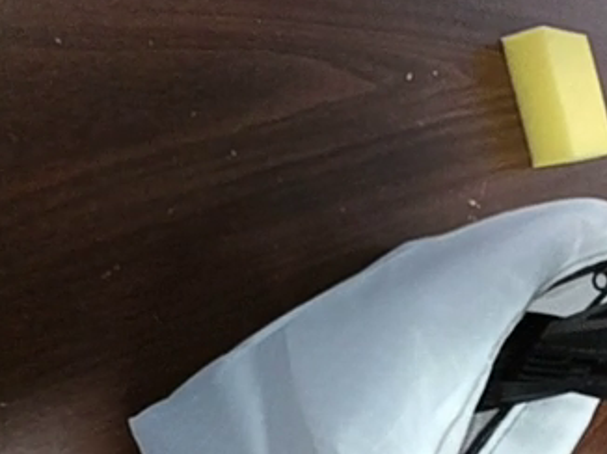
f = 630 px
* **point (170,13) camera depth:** 23.0 centimeters.
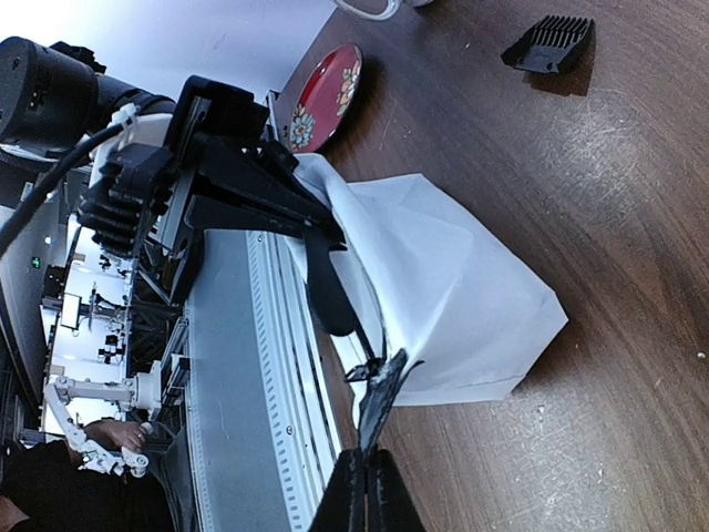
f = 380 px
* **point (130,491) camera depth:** 75.8 centimeters.
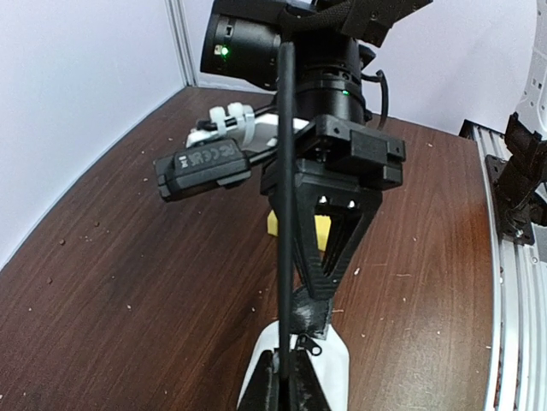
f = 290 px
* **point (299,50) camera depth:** 19.1 centimeters.
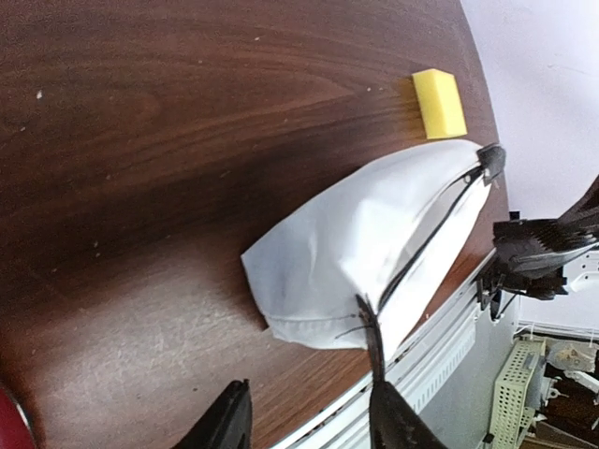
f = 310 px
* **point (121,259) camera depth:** 15.7 centimeters.
